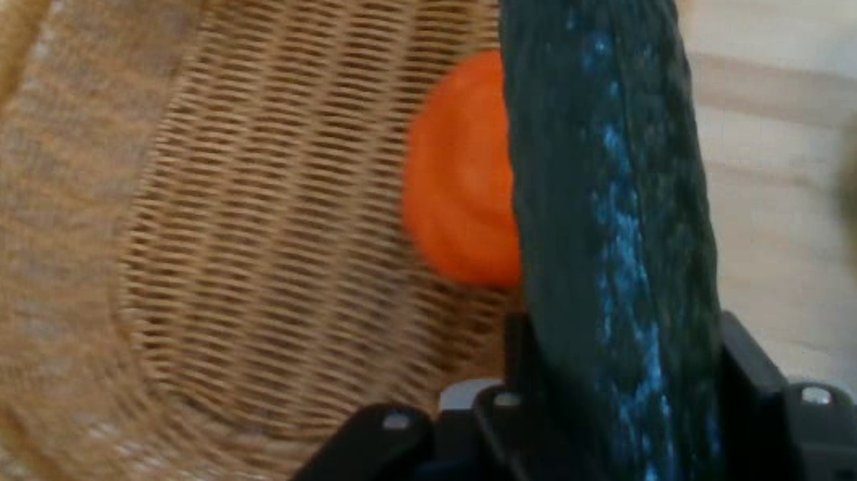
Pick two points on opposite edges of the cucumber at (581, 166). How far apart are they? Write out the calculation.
Actual span ≈ 2.9 cm
Opposite edges: (516, 174), (698, 152)
Span in pixels = √((698 - 516)² + (174 - 152)²) = 183 px
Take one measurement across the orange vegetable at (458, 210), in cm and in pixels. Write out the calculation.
Actual span ≈ 7.2 cm
Opposite edges: (447, 77), (465, 284)
Span in pixels = √((465 - 447)² + (284 - 77)²) = 208 px
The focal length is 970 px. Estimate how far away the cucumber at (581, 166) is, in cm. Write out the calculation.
Depth = focal length × actual span / span in pixels = 970 × 2.9 / 183 = 15.4 cm
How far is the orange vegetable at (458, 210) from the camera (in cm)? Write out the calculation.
Depth = focal length × actual span / span in pixels = 970 × 7.2 / 208 = 33.6 cm
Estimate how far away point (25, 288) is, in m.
0.376
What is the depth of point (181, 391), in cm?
37.6
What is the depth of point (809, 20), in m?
0.399
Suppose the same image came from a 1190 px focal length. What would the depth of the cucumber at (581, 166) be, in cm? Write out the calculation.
Depth = focal length × actual span / span in pixels = 1190 × 2.9 / 183 = 18.9 cm
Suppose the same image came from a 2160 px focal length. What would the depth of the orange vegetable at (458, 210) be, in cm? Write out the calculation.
Depth = focal length × actual span / span in pixels = 2160 × 7.2 / 208 = 74.8 cm
